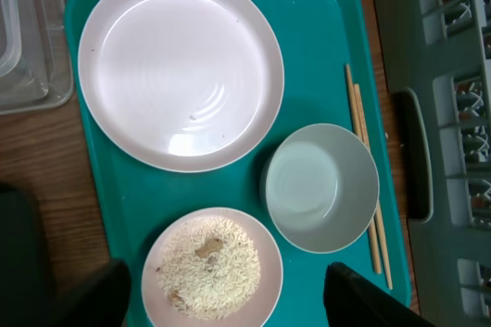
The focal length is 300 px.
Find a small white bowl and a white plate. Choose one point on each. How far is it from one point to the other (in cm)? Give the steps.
Small white bowl: pixel (319, 180), depth ≈ 32.4 cm
White plate: pixel (182, 64), depth ≈ 28.8 cm
Gap across the image ≈ 18.1 cm
Depth gap = 32.4 - 28.8 = 3.6 cm
Straight-line distance = √(gap across the image² + depth gap²) = √(18.1² + 3.6²) = 18.5 cm
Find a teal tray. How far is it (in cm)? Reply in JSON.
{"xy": [148, 195], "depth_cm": 28.0}
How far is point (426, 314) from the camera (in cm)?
35.8
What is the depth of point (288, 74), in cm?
31.9
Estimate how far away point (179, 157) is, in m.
0.283
